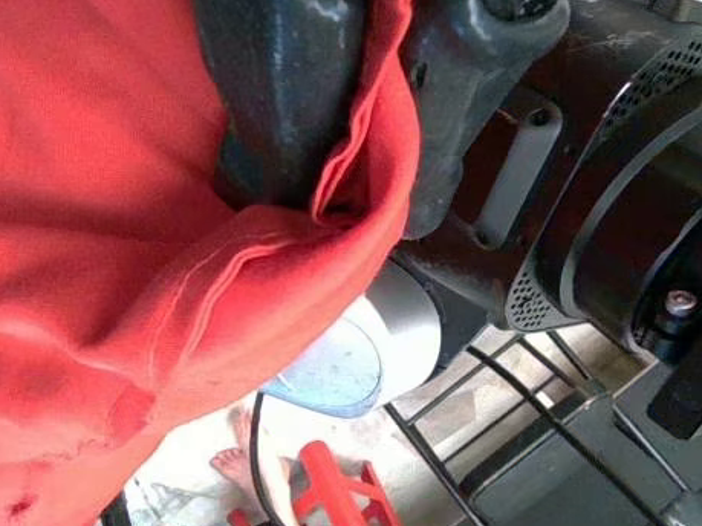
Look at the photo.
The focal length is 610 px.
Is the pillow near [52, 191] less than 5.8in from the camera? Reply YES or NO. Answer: YES
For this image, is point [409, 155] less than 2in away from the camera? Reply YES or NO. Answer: NO
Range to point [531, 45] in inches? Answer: Around 2.4in
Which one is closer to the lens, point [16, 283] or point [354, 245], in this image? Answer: Point [354, 245]
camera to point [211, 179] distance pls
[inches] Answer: Around 3.4in
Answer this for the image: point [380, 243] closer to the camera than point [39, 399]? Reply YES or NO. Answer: YES
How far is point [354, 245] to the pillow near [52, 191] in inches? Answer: Around 2.2in
